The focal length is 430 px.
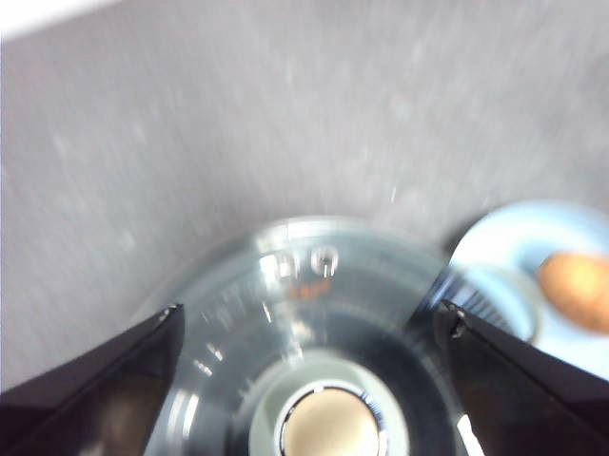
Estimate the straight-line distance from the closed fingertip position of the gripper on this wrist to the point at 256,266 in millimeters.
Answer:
146

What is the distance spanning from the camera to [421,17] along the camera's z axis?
1.812 feet

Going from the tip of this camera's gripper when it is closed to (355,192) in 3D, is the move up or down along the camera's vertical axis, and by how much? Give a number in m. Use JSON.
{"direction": "up", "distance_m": 0.064}

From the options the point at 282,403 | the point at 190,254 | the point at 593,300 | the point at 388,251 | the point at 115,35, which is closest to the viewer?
the point at 282,403

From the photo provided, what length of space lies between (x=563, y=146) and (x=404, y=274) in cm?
30.5

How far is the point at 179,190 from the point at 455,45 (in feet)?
1.23

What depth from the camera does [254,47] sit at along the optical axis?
20.86 inches

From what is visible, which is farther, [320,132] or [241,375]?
[320,132]

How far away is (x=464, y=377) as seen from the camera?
11.5 cm

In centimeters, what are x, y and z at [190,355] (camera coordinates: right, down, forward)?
(-7.5, 7.9, 26.8)

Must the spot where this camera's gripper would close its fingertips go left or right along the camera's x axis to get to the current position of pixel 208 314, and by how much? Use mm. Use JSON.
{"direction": "left", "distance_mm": 64}

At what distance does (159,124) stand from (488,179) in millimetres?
360

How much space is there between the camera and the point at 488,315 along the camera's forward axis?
264 millimetres

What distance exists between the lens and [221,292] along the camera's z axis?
0.880ft

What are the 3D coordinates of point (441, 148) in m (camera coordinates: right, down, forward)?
(0.140, -0.087, 0.468)

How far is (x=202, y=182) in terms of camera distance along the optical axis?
45.0 centimetres

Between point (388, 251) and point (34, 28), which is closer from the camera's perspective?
point (388, 251)

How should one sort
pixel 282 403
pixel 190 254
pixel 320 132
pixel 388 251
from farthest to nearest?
pixel 320 132, pixel 190 254, pixel 388 251, pixel 282 403

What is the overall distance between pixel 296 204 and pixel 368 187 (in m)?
0.08

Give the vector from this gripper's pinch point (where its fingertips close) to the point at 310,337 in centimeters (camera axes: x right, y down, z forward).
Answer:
(-0.1, 5.0, 16.9)

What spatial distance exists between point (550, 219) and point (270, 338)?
30.2 cm

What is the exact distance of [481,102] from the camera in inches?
19.44

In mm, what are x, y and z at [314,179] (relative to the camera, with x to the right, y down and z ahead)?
(3, -52, 452)

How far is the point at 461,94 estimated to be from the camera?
0.50 m

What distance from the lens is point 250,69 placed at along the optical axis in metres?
0.52

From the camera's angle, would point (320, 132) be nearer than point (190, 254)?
No

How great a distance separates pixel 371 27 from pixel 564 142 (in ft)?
0.88
